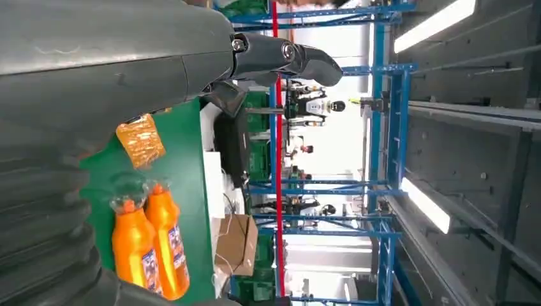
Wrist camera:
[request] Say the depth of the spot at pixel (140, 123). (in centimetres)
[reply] 55 centimeters
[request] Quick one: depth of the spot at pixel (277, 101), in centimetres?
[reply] 223 centimeters
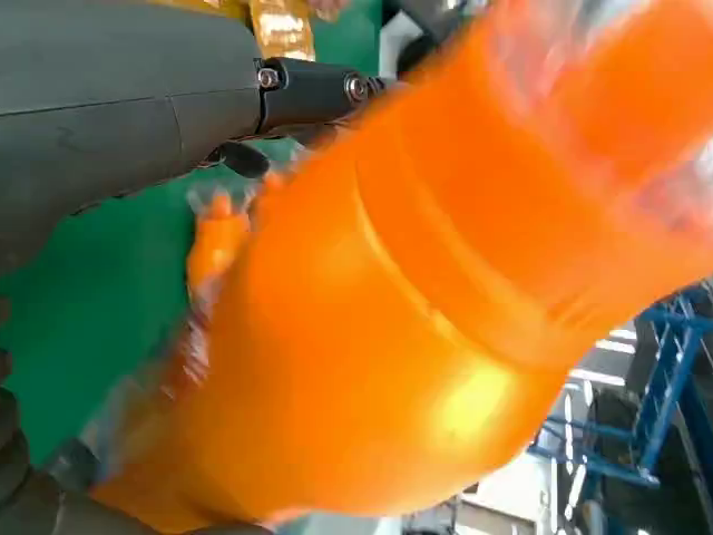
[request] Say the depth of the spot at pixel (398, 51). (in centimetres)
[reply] 94 centimeters
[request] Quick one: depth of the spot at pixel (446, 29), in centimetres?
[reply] 84 centimeters
